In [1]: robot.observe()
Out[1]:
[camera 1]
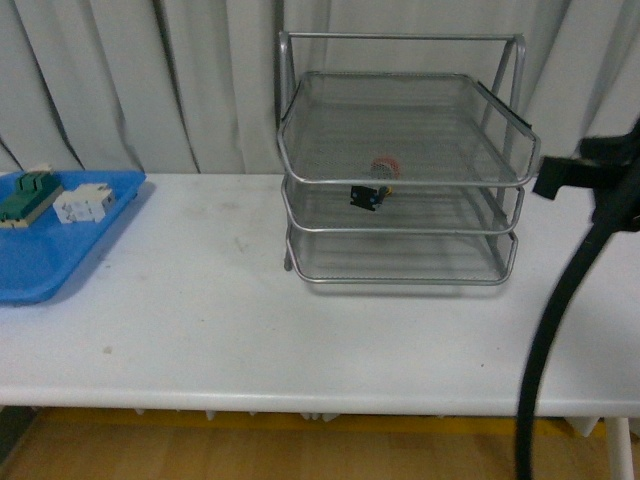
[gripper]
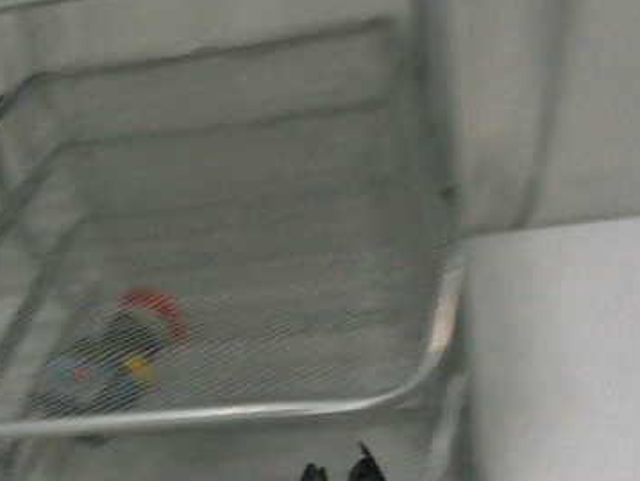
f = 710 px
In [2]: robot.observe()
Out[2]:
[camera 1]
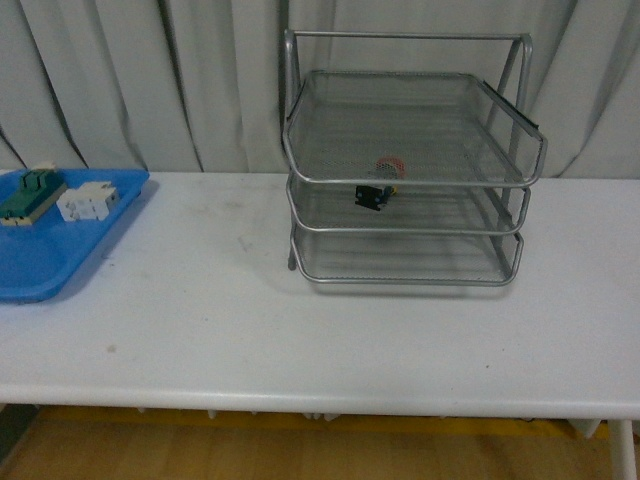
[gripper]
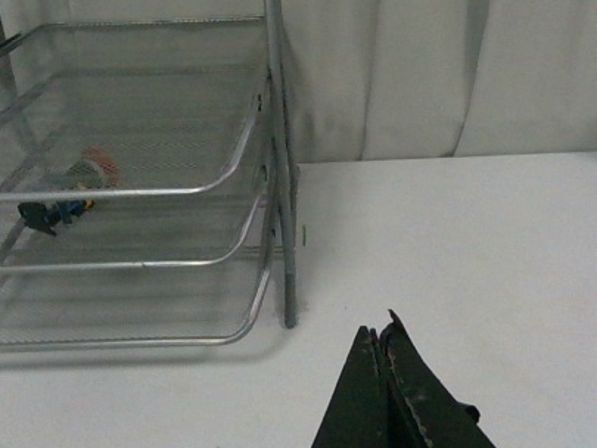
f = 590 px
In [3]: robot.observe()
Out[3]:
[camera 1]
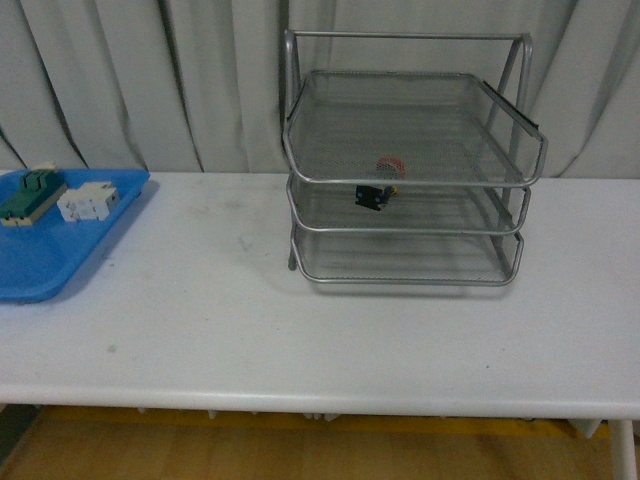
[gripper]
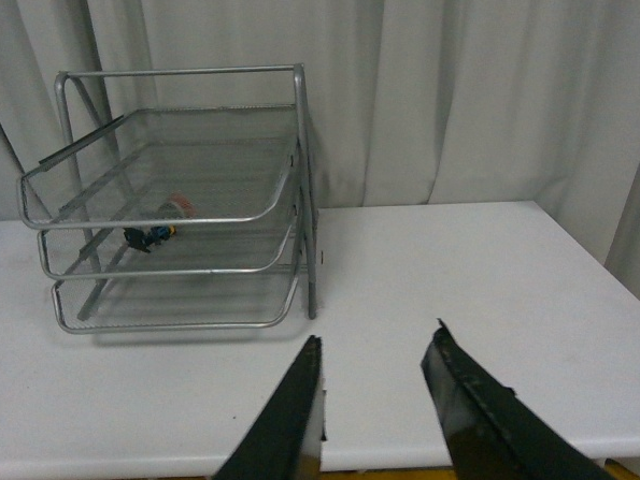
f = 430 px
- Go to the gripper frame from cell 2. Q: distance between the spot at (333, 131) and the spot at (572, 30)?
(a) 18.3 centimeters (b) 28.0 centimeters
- b
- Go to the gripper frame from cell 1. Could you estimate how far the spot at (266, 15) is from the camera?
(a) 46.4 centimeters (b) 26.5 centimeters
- a
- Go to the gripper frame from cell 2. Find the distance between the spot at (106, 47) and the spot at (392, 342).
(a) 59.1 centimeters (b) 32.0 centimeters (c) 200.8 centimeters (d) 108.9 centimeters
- a
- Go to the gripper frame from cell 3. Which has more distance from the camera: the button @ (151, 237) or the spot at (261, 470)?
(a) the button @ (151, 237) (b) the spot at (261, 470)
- a
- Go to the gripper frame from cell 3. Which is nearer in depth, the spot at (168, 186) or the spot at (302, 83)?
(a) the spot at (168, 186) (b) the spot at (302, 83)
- b
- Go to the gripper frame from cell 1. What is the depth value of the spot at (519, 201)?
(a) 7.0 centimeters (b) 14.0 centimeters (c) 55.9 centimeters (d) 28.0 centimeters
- c
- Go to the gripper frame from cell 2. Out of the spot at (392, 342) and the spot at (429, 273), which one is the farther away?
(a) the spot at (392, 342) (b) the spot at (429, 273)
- b
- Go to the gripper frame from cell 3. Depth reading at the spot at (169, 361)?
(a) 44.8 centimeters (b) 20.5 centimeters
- a
